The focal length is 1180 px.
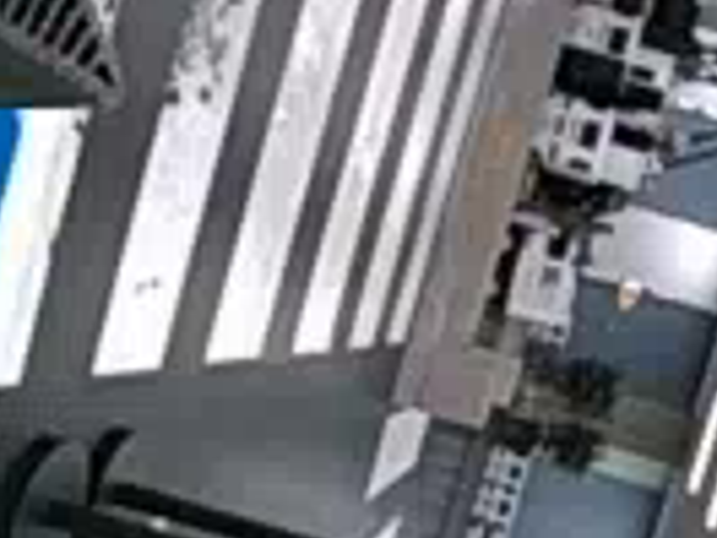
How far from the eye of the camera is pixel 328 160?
397.2 centimetres

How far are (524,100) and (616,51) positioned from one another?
1907 millimetres

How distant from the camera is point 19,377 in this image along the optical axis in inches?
91.36

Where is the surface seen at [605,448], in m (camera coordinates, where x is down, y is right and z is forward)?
(1.801, 2.494, 11.532)

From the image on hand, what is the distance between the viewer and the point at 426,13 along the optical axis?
15.378 feet

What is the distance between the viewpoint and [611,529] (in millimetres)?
11550

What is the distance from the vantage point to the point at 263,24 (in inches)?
120.66

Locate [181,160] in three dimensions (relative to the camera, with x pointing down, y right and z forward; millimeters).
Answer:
(-237, -384, 2793)

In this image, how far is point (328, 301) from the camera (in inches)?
176.69

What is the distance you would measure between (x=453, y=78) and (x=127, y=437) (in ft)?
10.490

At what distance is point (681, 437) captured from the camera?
11.395 meters

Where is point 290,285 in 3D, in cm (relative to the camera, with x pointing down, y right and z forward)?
(6.1, -20.6, 394.3)

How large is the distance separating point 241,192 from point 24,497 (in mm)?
1126

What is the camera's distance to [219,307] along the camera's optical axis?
333.9 cm

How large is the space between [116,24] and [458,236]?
4687 millimetres

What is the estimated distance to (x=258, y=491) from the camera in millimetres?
4247
